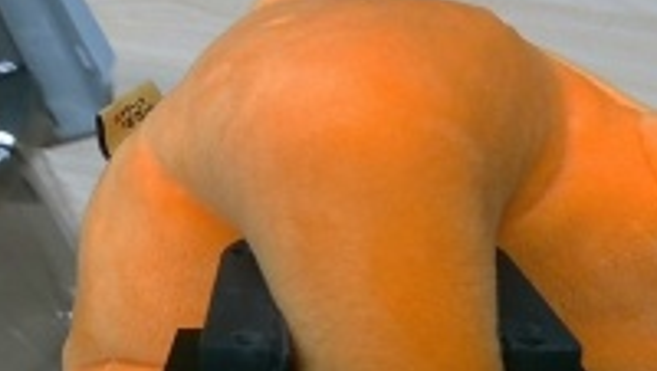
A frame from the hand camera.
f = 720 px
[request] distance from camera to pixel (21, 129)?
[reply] 17.2 cm
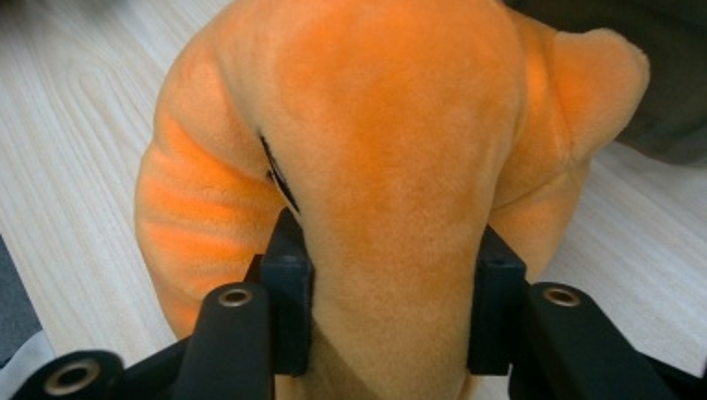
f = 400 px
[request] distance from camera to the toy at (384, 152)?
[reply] 7.1 cm
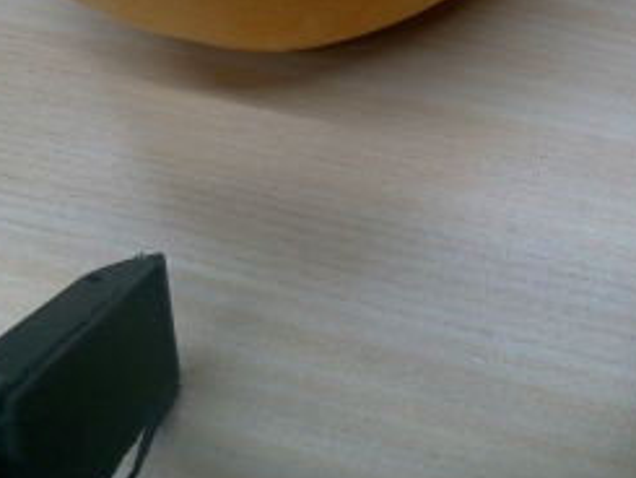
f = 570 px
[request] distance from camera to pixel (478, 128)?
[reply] 12.0 cm
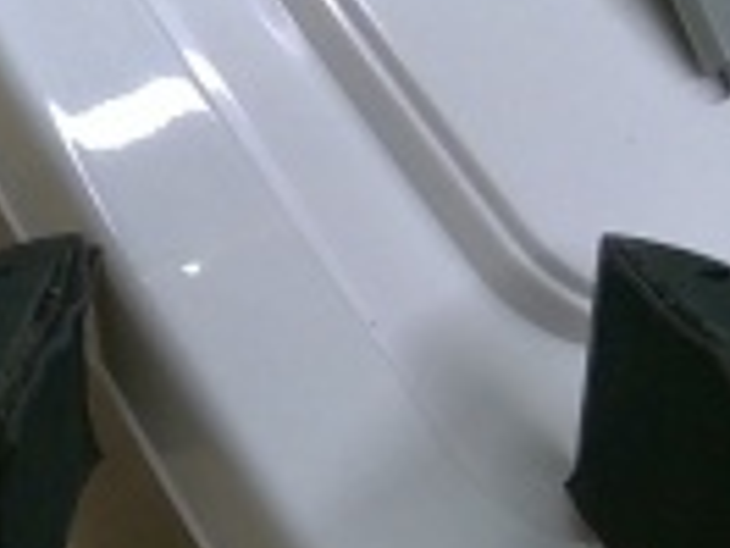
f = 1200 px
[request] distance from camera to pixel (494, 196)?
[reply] 10.8 cm
